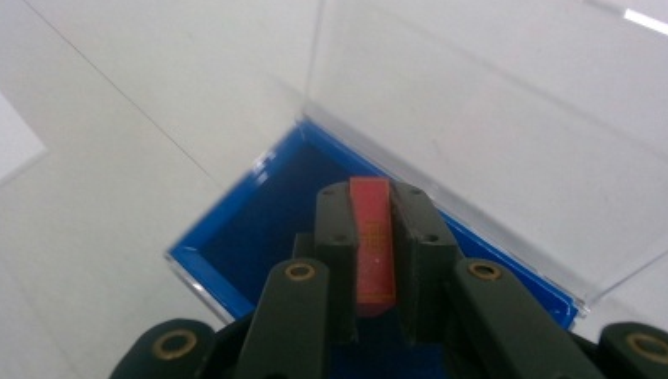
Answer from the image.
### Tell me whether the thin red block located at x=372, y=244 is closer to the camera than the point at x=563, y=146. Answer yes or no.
Yes

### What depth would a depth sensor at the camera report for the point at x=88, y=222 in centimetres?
17.3

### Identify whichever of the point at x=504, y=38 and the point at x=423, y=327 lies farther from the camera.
point at x=504, y=38

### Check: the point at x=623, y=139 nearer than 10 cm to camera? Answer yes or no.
No

